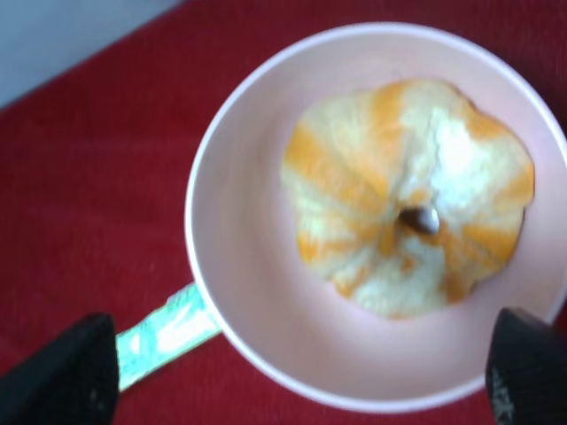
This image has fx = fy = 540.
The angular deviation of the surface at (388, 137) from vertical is 84°.
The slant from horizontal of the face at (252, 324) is 71°.
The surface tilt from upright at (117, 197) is 90°.
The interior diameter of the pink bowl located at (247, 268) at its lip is 139 mm.
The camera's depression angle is 78°.
